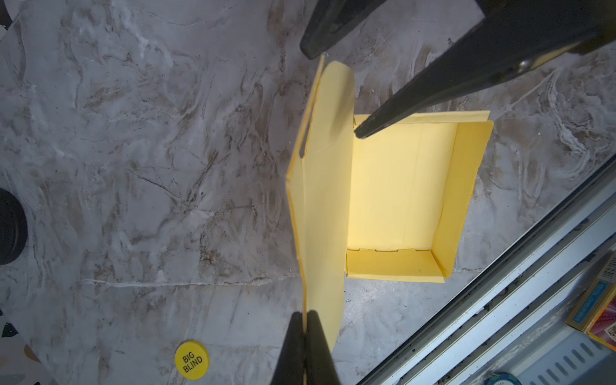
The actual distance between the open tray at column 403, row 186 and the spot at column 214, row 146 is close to 24 cm.
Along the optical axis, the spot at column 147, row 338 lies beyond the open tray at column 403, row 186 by 7 cm.
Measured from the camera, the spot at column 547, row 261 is 24 cm away.
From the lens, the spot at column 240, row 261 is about 29 cm away.
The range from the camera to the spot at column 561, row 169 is 24 cm.
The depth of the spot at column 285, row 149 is 28 cm.
